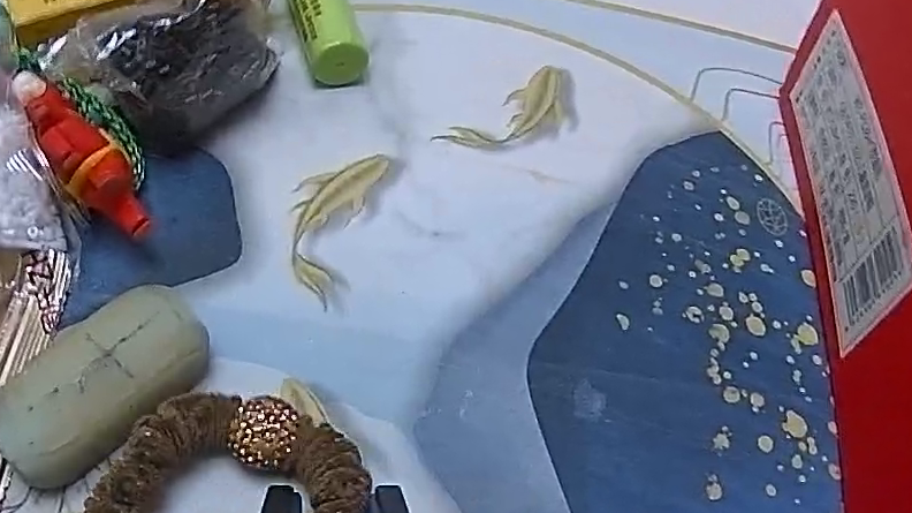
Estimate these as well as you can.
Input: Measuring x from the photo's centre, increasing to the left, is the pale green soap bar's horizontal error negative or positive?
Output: positive
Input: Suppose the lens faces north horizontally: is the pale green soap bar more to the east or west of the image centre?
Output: west
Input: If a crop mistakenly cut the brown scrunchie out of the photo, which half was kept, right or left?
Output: right
